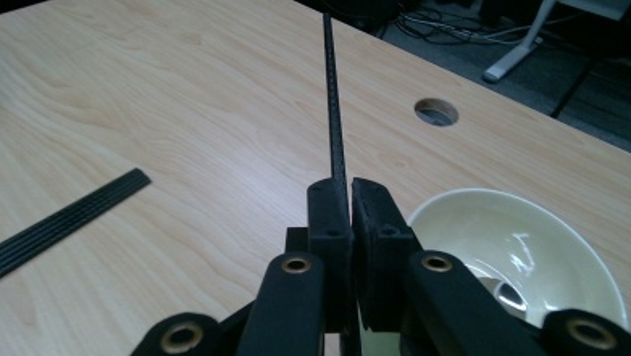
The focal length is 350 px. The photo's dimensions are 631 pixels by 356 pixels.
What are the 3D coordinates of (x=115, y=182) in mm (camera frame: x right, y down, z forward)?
(-177, 4, 307)

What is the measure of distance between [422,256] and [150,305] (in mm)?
231

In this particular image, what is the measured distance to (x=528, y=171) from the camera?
1.132ft

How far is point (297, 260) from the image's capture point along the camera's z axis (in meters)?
0.072

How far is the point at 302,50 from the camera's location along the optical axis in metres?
0.463

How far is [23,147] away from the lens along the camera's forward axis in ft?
1.085

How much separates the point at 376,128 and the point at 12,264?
334 mm

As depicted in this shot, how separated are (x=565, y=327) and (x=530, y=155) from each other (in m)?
0.356

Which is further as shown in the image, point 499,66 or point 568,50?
point 568,50

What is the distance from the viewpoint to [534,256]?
0.772ft

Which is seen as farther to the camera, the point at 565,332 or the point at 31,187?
the point at 31,187

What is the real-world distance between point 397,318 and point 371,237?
20 millimetres

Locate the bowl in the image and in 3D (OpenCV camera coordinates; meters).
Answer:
(513, 247), at (0.138, 0.048, 0.243)

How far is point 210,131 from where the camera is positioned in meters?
0.358

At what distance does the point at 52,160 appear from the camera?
32.2cm

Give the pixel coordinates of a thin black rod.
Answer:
(333, 92)

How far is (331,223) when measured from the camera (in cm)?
8.2

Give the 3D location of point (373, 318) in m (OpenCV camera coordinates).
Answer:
(0.013, 0.032, 0.080)

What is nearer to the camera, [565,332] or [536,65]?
[565,332]
